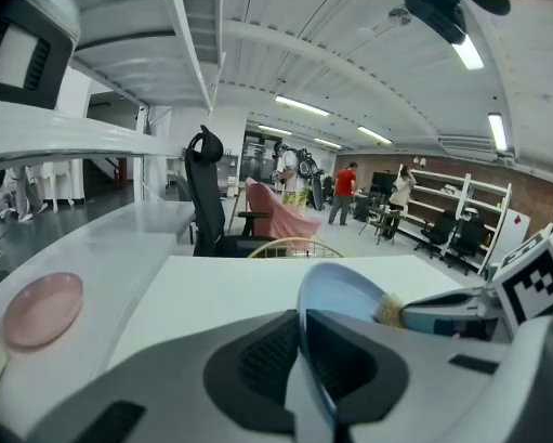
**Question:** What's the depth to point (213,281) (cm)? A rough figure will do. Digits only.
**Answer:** 30

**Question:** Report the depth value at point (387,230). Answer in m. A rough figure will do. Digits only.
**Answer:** 3.16

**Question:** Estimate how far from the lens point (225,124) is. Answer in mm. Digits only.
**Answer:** 4193

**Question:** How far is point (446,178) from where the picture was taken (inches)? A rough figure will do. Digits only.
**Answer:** 109

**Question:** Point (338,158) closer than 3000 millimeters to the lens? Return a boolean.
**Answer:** false

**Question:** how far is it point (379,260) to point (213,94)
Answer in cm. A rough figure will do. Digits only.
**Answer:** 169

